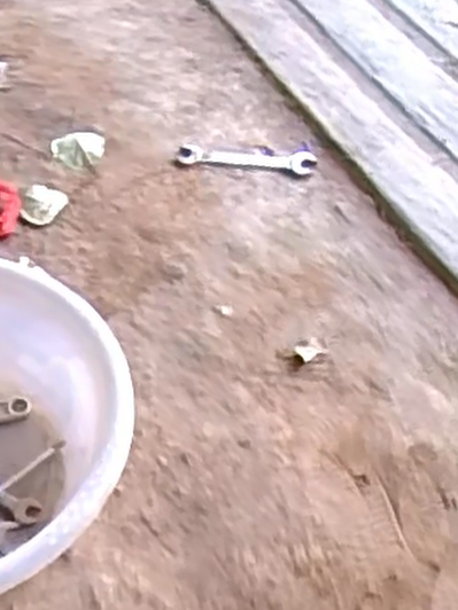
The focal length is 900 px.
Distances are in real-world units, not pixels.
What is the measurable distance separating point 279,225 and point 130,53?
0.394 metres

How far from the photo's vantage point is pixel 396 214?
1081 mm

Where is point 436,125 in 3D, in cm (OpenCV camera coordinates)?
(27.9, -24.1, 120.2)

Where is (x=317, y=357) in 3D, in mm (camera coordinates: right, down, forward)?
(93, 55, 953)

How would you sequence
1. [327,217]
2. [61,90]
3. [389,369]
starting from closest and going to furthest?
[389,369] < [327,217] < [61,90]

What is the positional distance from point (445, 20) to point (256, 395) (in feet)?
2.441

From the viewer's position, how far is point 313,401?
92.6 centimetres

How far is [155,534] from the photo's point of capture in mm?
811

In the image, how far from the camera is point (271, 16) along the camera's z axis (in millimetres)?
1340

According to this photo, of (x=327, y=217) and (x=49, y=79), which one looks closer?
(x=327, y=217)

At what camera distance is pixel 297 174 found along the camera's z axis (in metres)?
1.129

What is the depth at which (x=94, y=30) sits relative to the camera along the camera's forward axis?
1320mm

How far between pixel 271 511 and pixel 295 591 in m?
0.073

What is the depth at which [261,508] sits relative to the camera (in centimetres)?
83.3

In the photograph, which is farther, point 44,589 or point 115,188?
point 115,188

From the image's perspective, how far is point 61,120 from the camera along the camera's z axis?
1.197 metres

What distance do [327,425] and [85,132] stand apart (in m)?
0.530

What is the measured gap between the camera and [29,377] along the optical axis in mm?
892

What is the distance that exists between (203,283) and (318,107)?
345 millimetres

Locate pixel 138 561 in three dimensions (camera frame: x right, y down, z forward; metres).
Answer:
(-0.079, 0.222, 0.792)

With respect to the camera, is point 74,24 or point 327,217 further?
point 74,24

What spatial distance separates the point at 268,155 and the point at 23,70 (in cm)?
38.3

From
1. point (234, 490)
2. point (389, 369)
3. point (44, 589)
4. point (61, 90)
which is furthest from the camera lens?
point (61, 90)
